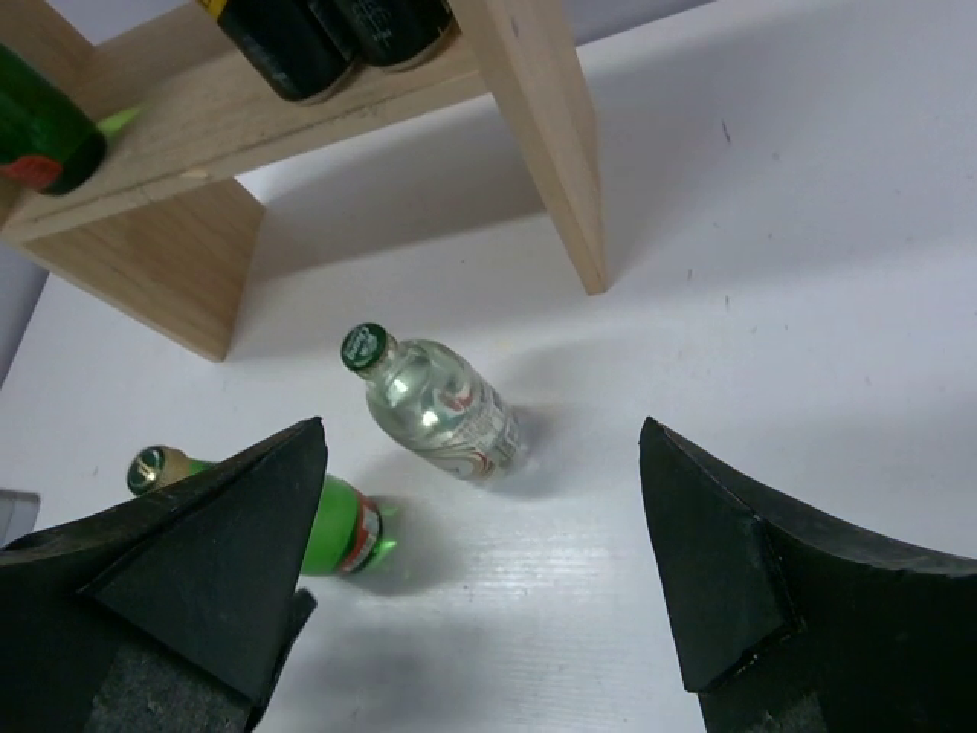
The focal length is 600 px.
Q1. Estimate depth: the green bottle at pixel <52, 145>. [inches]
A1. I'd estimate 15 inches.

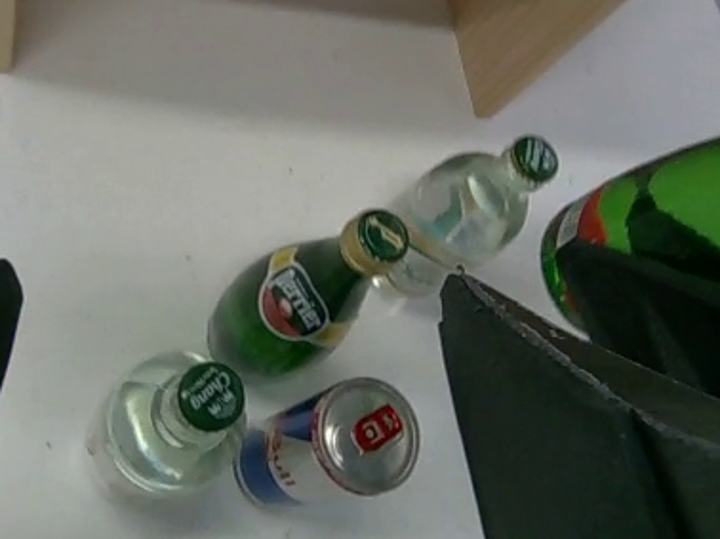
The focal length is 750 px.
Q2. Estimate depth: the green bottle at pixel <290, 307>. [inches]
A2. I'd estimate 15 inches.

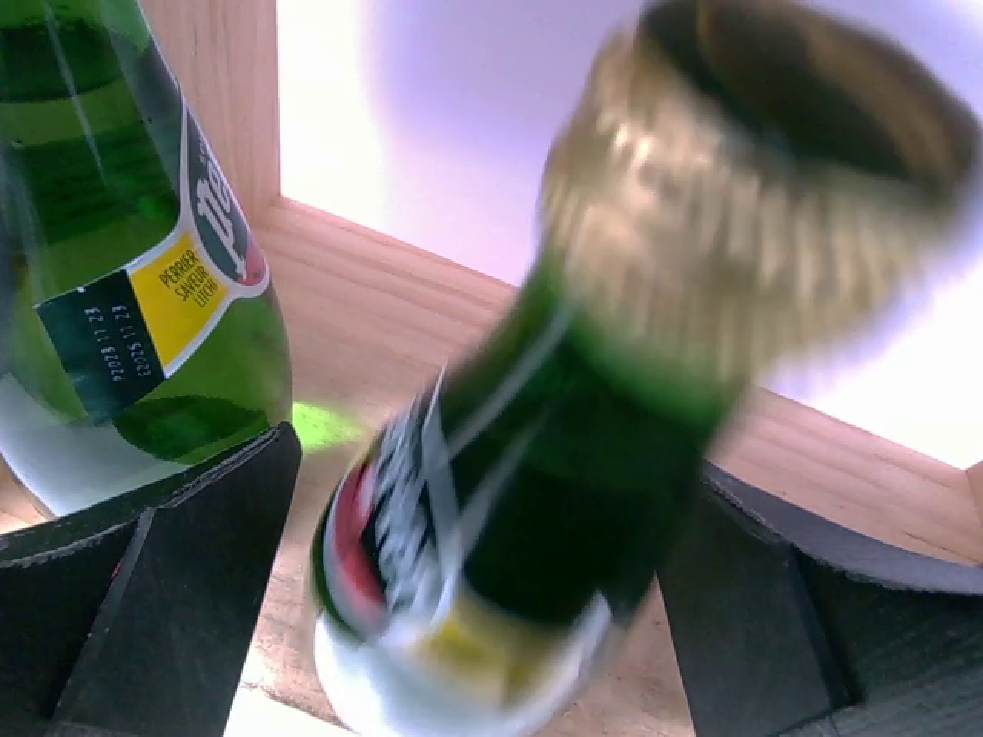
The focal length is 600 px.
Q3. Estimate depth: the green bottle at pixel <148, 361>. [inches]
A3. I'd estimate 4 inches.

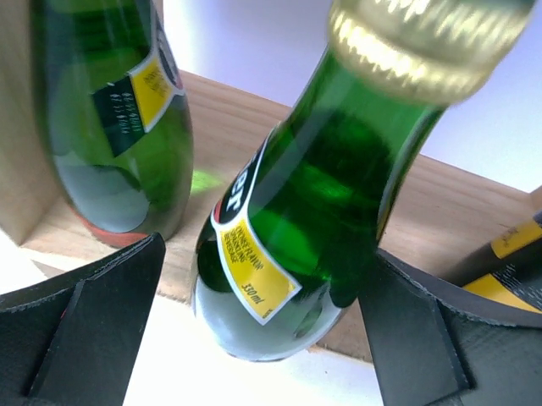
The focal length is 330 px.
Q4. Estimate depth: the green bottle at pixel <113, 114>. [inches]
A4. I'd estimate 5 inches.

